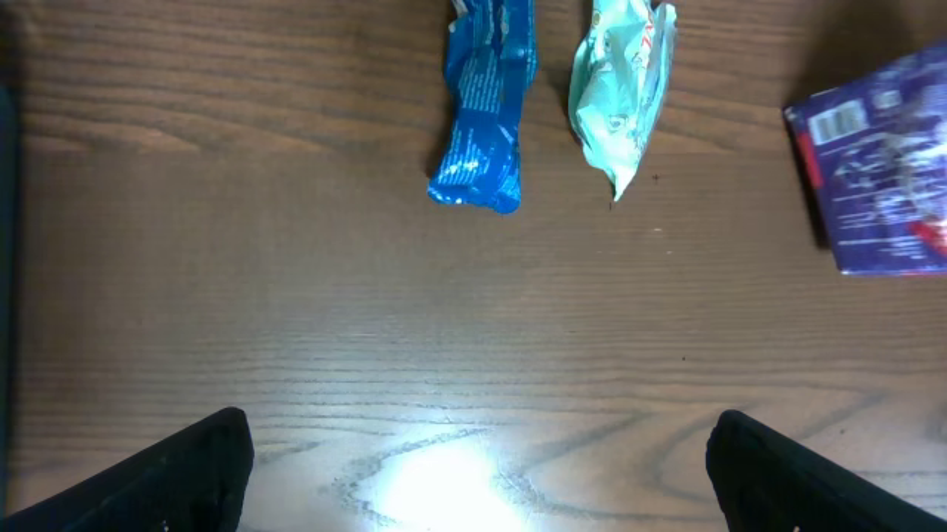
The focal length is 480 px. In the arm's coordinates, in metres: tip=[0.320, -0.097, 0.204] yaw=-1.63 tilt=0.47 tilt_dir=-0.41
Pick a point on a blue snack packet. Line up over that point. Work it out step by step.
Blue snack packet: pixel (869, 126)
Going straight down, the gripper lands at: (418, 313)
Gap right in the picture ≈ 0.269 m
Gap up in the picture ≈ 0.118 m
Picture right, in the arm's axes = (cos(yaw), sin(yaw)) = (cos(-1.63), sin(-1.63)) = (-0.059, -0.998)
Picture up, in the arm's axes = (-sin(yaw), cos(yaw)) = (0.998, -0.059)
Move = gap right * picture right + gap up * picture up = 0.269 * (-0.059, -0.998) + 0.118 * (0.998, -0.059) = (0.102, -0.275) m
Target = tip + move = (0.320, -0.097) + (0.102, -0.275) = (0.422, -0.372) m
Length of the move = sqrt(0.102^2 + (-0.275)^2) = 0.293 m
Lined up to begin with (within 0.02 m)? 0.293 >= 0.02, so no
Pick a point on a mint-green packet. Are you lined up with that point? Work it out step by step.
Mint-green packet: pixel (626, 49)
Going straight down, the gripper lands at: (418, 313)
Gap right in the picture ≈ 0.118 m
Gap up in the picture ≈ 0.159 m
Picture right, in the arm's axes = (cos(yaw), sin(yaw)) = (cos(-1.63), sin(-1.63)) = (-0.059, -0.998)
Picture up, in the arm's axes = (-sin(yaw), cos(yaw)) = (0.998, -0.059)
Move = gap right * picture right + gap up * picture up = 0.118 * (-0.059, -0.998) + 0.159 * (0.998, -0.059) = (0.152, -0.127) m
Target = tip + move = (0.320, -0.097) + (0.152, -0.127) = (0.472, -0.224) m
Length of the move = sqrt(0.152^2 + (-0.127)^2) = 0.198 m
Lined up (within 0.02 m)? 0.198 >= 0.02, so no
